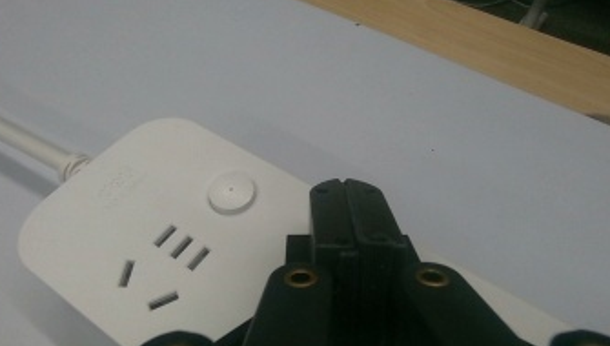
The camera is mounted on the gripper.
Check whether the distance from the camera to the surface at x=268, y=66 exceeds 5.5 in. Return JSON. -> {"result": true}
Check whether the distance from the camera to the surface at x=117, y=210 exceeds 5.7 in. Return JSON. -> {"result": false}
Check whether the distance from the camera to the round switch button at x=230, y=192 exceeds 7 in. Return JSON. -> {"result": false}
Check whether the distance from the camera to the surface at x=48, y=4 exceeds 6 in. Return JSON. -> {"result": true}
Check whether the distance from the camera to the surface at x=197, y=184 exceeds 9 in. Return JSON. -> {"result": false}
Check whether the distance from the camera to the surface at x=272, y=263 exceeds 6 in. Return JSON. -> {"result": false}
